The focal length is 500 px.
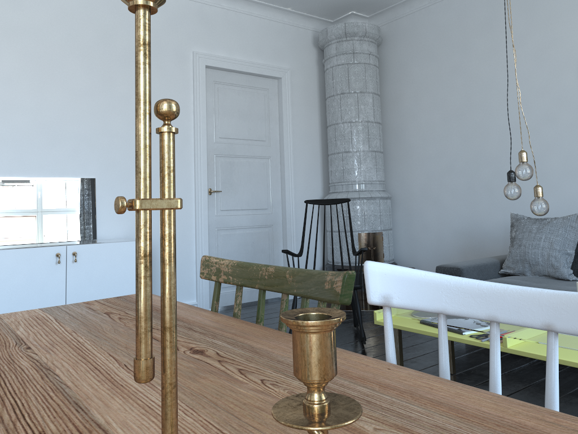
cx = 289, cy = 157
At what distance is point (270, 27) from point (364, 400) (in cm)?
516

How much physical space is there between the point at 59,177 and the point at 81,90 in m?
0.75

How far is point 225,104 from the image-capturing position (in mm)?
5021

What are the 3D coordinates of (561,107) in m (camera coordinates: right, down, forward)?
(2.24, -0.42, 4.09)

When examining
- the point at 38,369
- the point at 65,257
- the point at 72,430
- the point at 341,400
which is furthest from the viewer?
the point at 65,257

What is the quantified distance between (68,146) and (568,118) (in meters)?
4.06

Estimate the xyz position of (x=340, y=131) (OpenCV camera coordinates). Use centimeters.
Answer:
(54, -28, 529)

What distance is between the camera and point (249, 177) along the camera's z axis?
5101 millimetres

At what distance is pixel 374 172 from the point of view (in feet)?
17.1

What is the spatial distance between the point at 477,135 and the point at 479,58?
0.73 meters

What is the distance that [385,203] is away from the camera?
5.20 metres

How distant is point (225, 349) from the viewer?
752 mm

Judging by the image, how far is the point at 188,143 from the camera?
15.3 feet

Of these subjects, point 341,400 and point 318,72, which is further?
point 318,72

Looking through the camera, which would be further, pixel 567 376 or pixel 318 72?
pixel 318 72

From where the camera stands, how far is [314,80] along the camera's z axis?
5717mm

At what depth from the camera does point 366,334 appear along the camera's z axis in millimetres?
3618

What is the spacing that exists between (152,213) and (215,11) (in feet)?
6.94

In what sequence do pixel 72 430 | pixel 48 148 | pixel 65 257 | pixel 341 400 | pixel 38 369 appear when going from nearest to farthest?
pixel 341 400, pixel 72 430, pixel 38 369, pixel 65 257, pixel 48 148

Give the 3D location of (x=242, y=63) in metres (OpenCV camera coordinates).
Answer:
(-0.47, -0.97, 5.11)

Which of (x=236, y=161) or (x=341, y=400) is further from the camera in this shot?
(x=236, y=161)

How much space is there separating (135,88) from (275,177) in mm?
4951

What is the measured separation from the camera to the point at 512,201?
4394mm
